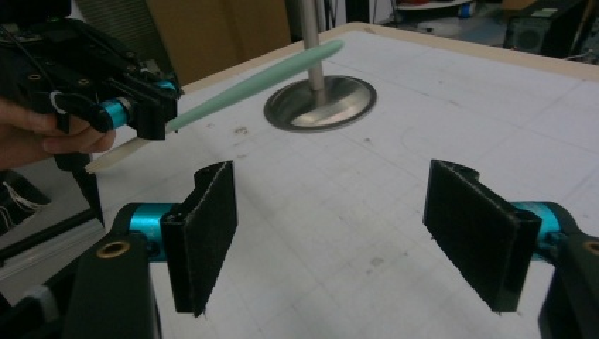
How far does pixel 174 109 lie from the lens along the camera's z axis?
176 mm

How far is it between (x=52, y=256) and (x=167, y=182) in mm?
1256

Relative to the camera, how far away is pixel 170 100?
0.569ft

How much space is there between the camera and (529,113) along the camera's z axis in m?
0.312

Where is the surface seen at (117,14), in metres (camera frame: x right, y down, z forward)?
(-1.192, -1.013, 2.001)

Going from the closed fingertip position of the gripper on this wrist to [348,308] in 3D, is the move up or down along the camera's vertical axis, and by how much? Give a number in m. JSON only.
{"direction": "down", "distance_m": 0.081}

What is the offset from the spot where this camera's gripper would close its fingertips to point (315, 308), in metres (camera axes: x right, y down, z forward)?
(0.001, 0.082, 0.082)

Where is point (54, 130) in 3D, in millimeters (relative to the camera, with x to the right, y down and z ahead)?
(-173, -27, 215)

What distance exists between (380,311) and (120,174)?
0.315 m

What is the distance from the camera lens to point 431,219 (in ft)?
0.353

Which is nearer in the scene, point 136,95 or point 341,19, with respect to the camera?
point 136,95

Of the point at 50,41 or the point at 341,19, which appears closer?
the point at 50,41

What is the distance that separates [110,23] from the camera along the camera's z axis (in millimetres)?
2005

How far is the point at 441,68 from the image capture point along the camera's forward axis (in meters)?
0.425

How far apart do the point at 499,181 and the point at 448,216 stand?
0.646 feet

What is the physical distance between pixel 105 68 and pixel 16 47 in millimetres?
43

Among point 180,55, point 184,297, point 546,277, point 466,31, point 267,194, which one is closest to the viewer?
point 184,297

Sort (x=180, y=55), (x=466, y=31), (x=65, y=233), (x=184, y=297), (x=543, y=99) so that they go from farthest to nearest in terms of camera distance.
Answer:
1. (x=466, y=31)
2. (x=180, y=55)
3. (x=65, y=233)
4. (x=543, y=99)
5. (x=184, y=297)

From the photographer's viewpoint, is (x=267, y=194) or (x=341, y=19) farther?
(x=341, y=19)

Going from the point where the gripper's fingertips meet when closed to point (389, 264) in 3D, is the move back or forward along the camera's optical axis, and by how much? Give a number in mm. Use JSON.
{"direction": "forward", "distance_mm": 97}

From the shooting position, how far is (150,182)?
33.1 cm

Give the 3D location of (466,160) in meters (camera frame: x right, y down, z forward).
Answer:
(0.151, -0.008, 0.275)

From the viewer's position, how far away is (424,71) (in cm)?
42.7

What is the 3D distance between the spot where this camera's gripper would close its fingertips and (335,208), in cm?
14.9

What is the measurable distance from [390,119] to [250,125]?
17.0 centimetres

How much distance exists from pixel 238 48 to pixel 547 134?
1648 millimetres

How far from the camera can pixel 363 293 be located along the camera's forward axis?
0.197 meters
